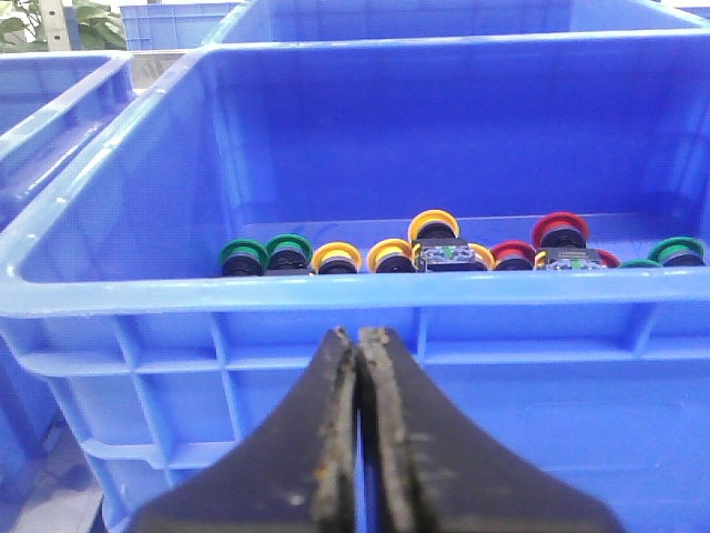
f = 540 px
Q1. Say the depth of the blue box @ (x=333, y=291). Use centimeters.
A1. 16.9

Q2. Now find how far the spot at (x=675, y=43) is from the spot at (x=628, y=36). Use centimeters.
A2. 3.7

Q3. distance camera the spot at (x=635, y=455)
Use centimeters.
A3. 22.1

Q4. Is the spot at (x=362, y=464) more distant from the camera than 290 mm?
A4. no

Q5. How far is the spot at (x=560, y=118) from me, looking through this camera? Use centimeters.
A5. 45.9

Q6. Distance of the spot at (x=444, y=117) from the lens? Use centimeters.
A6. 45.8

